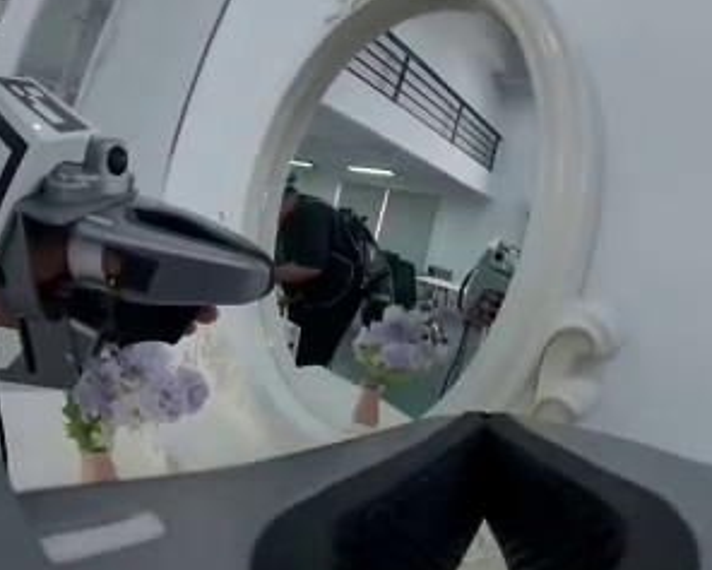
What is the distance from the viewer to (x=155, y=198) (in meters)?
1.061

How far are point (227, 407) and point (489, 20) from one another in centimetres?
69.0

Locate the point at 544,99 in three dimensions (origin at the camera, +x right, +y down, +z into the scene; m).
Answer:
(0.154, -0.162, 0.258)

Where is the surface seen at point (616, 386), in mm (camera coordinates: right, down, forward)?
(194, 86, 229)

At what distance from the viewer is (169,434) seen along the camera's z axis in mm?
544

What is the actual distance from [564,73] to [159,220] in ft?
1.072

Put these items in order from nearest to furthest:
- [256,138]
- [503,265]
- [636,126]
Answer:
[636,126] → [503,265] → [256,138]

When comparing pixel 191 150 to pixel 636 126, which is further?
pixel 191 150

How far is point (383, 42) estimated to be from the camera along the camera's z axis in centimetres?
46.5

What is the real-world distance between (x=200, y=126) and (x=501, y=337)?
0.925m

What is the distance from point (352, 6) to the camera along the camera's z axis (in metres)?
0.452

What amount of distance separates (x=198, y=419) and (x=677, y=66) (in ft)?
2.549

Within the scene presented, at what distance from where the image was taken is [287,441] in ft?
1.603

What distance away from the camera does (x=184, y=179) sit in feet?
3.111

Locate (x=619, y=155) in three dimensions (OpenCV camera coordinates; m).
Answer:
(0.206, -0.105, 0.227)

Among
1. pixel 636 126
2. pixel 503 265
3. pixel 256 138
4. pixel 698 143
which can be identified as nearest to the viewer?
pixel 698 143

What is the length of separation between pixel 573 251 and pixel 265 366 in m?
0.455

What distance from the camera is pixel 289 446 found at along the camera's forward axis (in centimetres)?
48.6

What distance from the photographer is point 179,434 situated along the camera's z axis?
552 mm

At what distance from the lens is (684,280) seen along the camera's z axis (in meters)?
0.194

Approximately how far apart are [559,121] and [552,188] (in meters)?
0.061

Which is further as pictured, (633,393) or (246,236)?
(246,236)

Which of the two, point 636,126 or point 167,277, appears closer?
point 167,277
